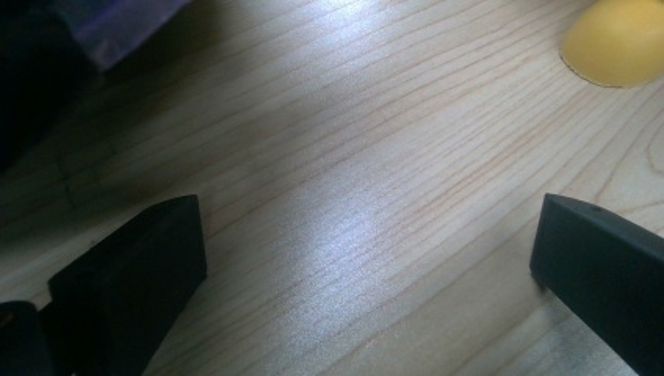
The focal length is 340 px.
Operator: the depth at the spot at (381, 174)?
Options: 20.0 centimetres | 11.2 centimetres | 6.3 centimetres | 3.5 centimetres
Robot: 11.2 centimetres
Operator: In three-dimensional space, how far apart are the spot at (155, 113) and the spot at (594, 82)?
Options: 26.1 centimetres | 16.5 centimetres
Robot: 16.5 centimetres
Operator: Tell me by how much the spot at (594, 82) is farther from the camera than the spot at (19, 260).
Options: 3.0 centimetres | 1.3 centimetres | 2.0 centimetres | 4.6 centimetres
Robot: 3.0 centimetres
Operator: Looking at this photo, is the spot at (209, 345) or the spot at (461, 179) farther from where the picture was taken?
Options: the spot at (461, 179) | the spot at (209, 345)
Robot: the spot at (461, 179)
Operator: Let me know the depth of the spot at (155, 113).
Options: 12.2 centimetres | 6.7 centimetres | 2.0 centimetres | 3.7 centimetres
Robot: 12.2 centimetres
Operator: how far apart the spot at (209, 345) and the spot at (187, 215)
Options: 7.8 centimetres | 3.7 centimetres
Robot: 3.7 centimetres
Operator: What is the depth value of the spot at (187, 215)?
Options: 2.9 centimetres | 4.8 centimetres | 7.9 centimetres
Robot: 7.9 centimetres
